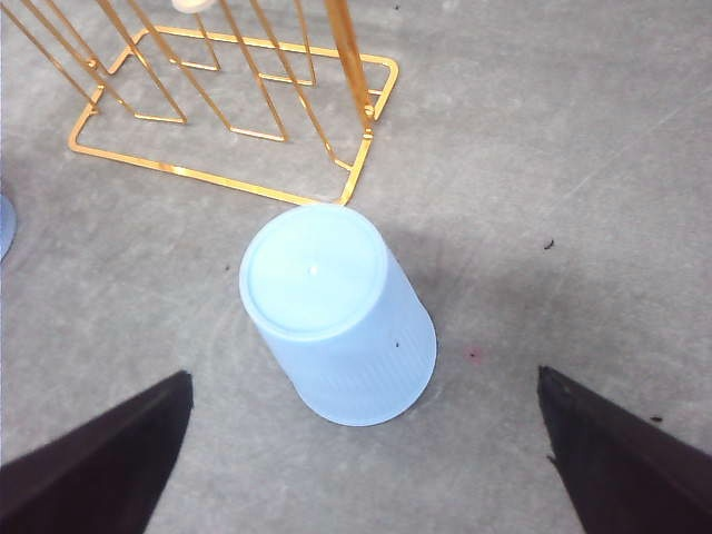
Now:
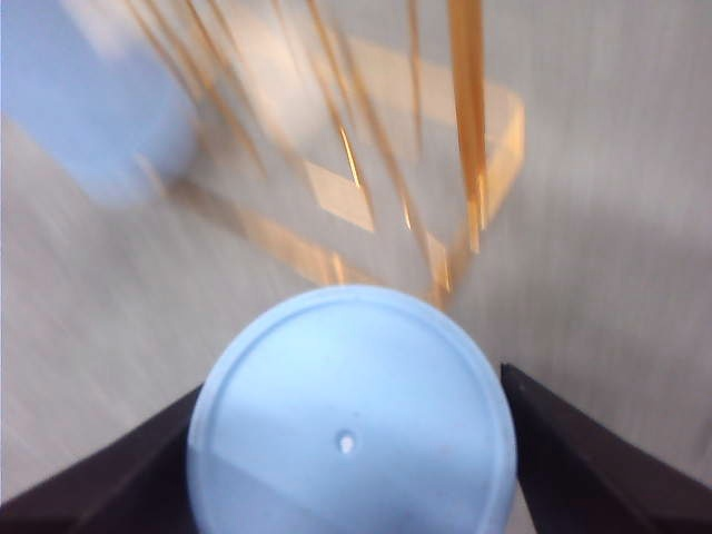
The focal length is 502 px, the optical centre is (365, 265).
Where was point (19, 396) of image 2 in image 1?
out of view
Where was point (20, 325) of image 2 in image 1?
out of view
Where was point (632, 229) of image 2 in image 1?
[482, 111]
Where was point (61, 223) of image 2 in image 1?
out of view
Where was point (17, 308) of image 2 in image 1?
out of view
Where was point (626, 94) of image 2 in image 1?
[468, 16]
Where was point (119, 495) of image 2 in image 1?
on the gripper
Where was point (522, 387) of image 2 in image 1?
on the gripper
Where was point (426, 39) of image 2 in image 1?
out of view
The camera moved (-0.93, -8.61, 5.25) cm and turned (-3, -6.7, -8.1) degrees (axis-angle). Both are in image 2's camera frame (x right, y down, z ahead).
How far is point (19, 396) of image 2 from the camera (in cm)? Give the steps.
Match in image 1: out of view, so can't triangulate
Depth ≈ 30.0 cm
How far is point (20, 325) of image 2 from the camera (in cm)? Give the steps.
Match in image 1: out of view, so can't triangulate
Depth ≈ 32.0 cm
